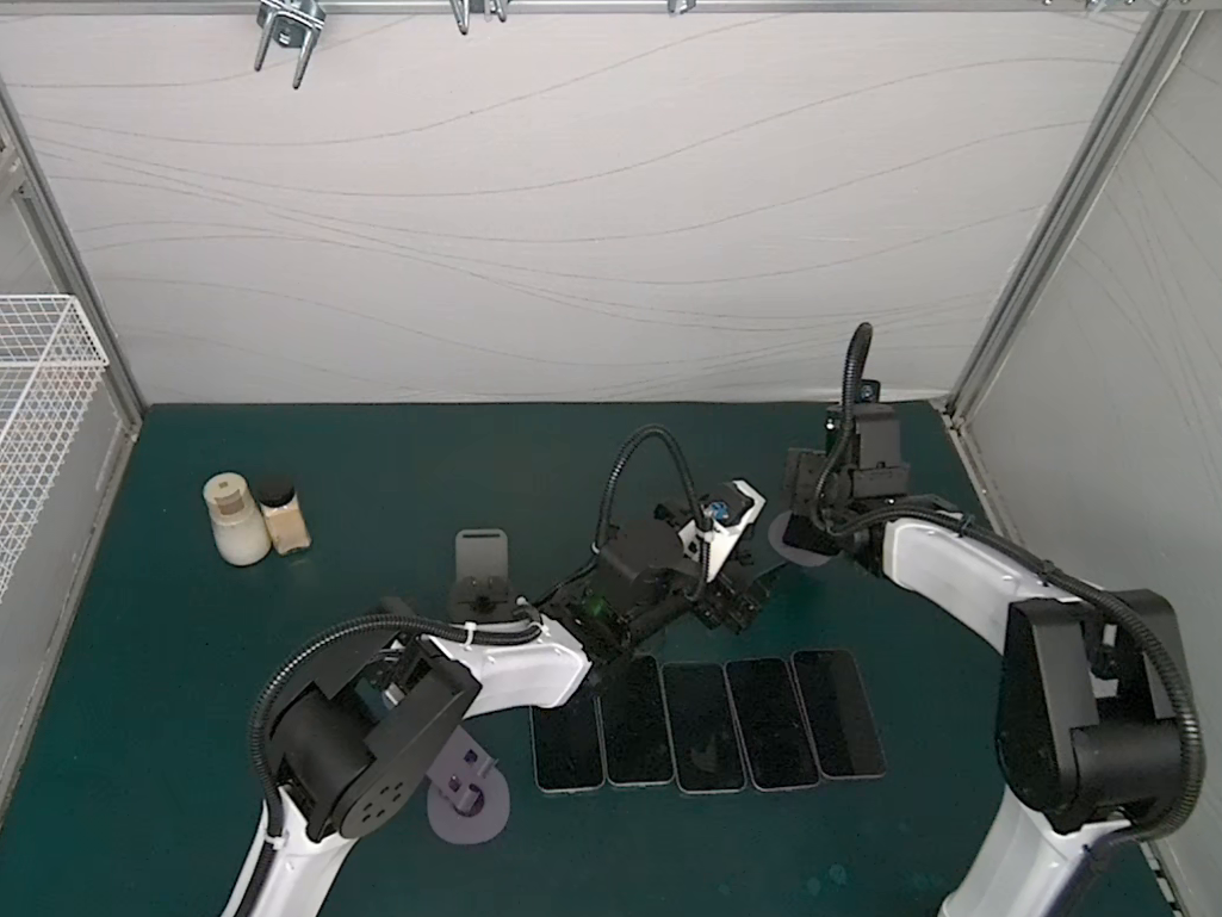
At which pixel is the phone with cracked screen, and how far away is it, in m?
(765, 698), 0.946 m
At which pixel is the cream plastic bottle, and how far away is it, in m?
(242, 537), 1.051 m
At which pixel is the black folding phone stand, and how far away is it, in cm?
(627, 561), 72.1 cm
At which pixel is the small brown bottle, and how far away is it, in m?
(280, 505), 1.013 m
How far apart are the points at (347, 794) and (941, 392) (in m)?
1.108
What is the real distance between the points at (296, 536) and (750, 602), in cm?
54.4
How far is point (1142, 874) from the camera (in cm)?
84.6
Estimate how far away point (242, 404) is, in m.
1.273
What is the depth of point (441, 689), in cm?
54.1
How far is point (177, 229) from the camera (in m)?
1.047
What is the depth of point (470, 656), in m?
0.590
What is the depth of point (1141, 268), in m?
0.930
